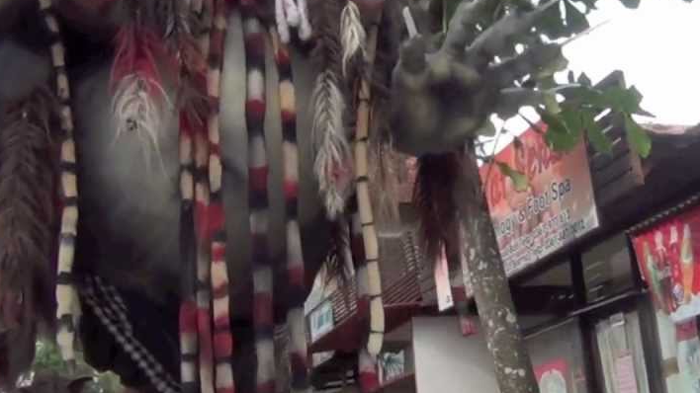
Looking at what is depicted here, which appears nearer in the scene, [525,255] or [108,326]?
[108,326]

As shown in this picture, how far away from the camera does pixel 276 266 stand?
1888 millimetres

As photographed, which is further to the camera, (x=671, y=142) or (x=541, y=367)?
(x=541, y=367)

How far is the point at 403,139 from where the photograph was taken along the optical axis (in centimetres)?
202

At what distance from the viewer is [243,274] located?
1.88 metres

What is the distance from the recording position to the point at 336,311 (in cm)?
356

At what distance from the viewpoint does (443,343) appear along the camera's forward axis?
9.57 metres

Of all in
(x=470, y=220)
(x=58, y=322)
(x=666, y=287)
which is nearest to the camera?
(x=58, y=322)

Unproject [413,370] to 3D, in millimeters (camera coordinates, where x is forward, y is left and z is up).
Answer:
(9744, -535, -1464)

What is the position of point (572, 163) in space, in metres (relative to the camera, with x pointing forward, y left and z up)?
(7.18, -1.38, 0.21)

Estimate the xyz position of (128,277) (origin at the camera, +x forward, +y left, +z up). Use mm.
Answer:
(1950, 373, -137)

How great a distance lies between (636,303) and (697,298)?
218 cm

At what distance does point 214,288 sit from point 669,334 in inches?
237

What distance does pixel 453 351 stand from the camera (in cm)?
955

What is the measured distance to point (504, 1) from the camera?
321 centimetres

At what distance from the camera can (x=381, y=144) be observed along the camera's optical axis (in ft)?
6.59

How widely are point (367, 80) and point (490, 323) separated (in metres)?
3.95

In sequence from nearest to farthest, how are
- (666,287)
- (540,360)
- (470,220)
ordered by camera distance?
(470,220)
(666,287)
(540,360)

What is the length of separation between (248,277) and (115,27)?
454 mm

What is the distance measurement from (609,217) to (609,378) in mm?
1474

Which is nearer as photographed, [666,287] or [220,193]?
[220,193]

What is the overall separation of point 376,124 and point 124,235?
0.46m

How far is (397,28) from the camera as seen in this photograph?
2.09 metres
